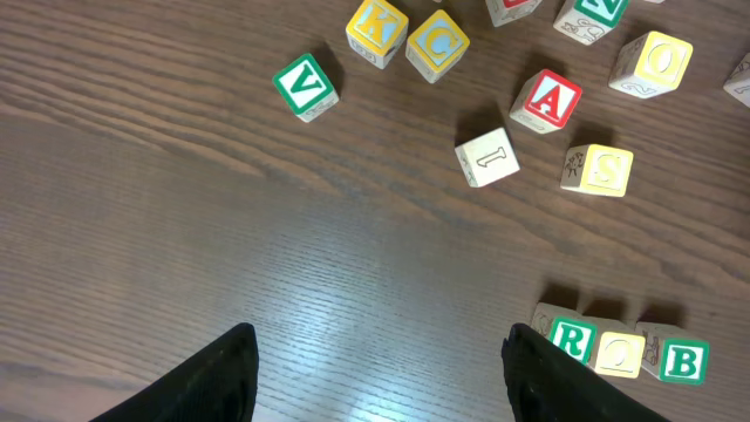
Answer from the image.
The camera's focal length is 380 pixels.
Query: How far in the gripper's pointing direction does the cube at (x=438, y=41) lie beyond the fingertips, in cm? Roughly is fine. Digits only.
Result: 19
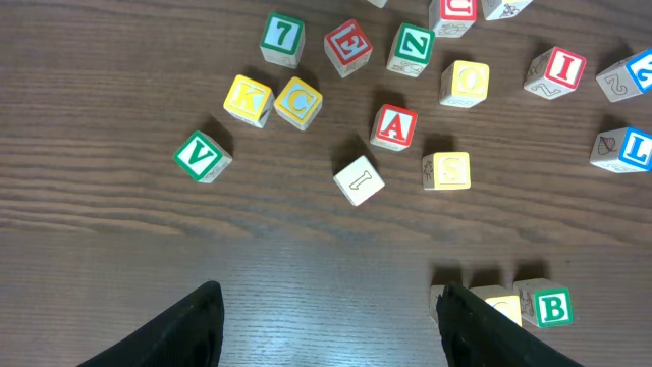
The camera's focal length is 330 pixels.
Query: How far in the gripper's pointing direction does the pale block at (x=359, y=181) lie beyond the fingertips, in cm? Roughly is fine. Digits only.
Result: 17
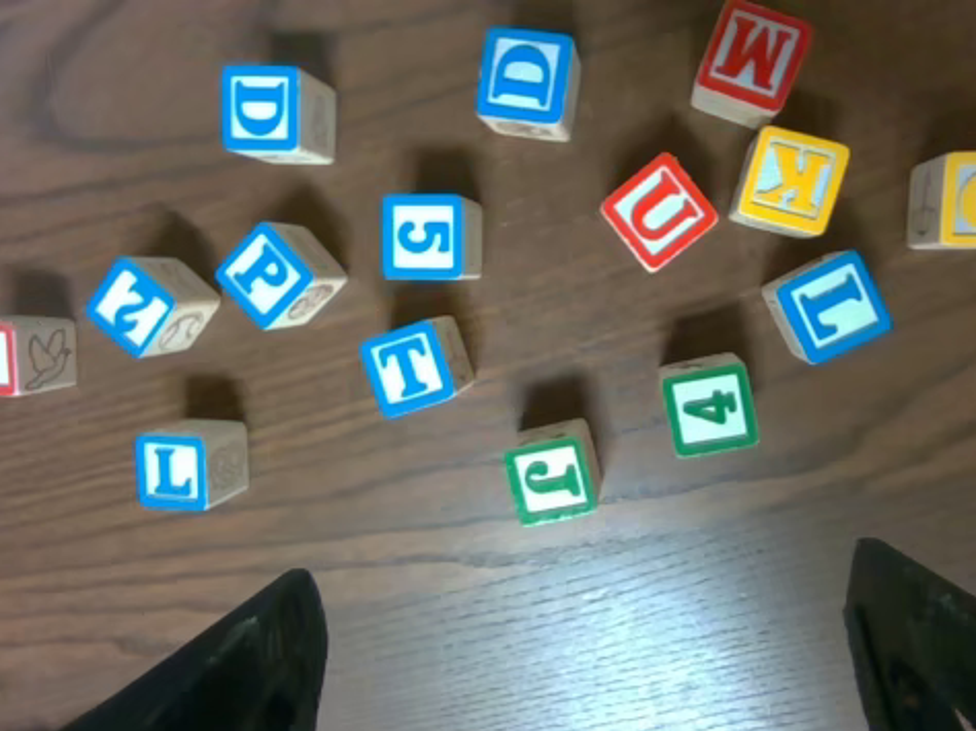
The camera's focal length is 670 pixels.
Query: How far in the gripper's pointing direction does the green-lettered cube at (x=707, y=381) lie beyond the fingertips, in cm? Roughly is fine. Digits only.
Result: 14
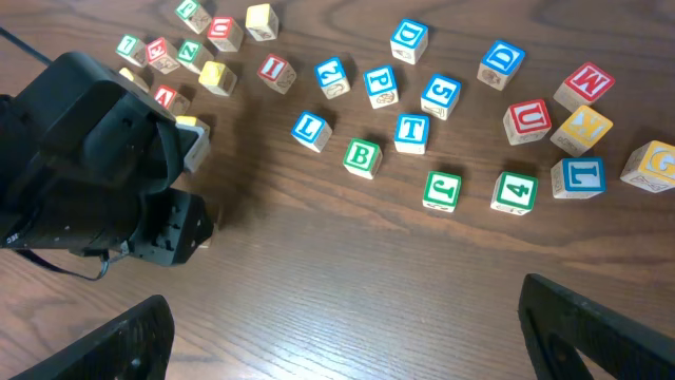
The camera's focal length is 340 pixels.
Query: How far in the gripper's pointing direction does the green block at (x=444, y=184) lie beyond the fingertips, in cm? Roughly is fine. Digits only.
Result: 22
